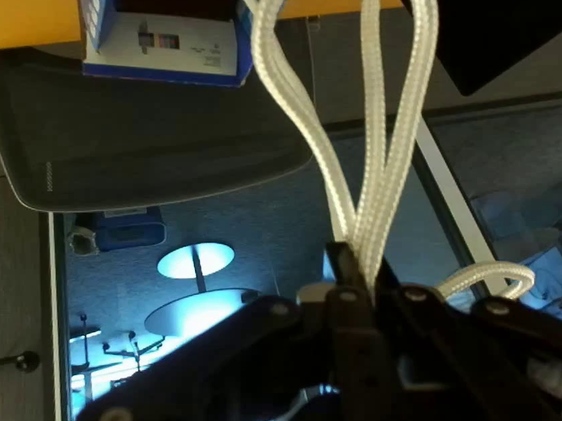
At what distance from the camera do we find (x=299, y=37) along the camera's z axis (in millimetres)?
767

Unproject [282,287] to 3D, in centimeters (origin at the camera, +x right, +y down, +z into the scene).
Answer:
(1.3, 71.3, 455.7)

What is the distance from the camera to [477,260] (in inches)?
93.74

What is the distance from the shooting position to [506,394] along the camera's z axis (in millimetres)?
86

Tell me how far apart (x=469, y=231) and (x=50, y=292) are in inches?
77.59

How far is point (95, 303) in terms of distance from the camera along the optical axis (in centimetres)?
397.8

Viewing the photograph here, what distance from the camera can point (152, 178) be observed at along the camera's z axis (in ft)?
2.514

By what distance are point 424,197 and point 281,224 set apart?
3.870 ft

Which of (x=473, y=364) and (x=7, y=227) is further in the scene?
(x=7, y=227)

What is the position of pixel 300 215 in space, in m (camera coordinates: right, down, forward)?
(0.134, 0.033, 3.514)

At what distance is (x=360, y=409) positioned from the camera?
80 millimetres

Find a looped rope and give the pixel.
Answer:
[373, 84]

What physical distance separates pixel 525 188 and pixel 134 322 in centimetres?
357.8

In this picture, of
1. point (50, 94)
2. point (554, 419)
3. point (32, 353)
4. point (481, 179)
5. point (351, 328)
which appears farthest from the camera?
point (481, 179)

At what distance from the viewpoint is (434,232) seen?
264.1cm

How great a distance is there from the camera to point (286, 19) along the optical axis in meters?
0.758

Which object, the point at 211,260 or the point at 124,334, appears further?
the point at 124,334

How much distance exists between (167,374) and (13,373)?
225.0 cm
